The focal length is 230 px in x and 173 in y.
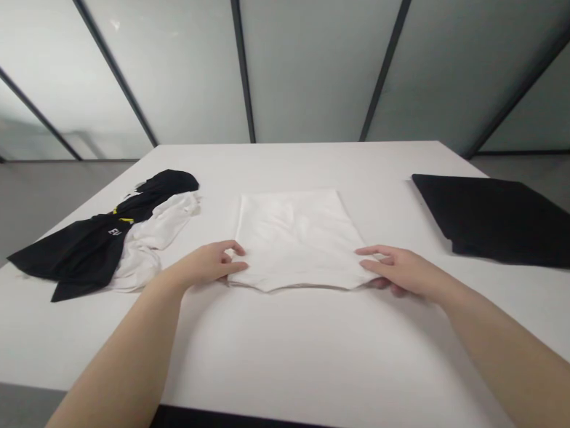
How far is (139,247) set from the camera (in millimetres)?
484

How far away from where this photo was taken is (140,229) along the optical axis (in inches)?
20.55

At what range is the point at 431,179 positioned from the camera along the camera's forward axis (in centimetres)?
69.7

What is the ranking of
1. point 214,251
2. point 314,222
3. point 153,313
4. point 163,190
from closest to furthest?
point 153,313 → point 214,251 → point 314,222 → point 163,190

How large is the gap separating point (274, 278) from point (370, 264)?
176 mm

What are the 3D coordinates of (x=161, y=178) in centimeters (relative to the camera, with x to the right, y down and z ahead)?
(-40.9, -15.4, 69.8)

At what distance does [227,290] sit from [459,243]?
0.476 metres

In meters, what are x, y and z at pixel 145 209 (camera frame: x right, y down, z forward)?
(-0.377, -0.018, 0.574)

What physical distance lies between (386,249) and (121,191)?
0.763m

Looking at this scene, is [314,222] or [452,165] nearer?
[314,222]

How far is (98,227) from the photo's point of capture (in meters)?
0.526

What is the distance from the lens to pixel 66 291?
405mm

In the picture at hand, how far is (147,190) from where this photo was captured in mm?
645

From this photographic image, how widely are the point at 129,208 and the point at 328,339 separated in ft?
1.979

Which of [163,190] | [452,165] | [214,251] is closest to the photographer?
[214,251]

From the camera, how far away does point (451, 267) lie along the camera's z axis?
44.8 centimetres

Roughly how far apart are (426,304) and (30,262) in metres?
0.805

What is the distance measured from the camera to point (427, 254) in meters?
0.492

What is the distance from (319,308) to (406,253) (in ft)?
0.633

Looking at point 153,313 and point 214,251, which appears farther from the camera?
point 214,251

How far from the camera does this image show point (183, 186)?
675mm

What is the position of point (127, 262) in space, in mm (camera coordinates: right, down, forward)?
(-328, 134, 447)
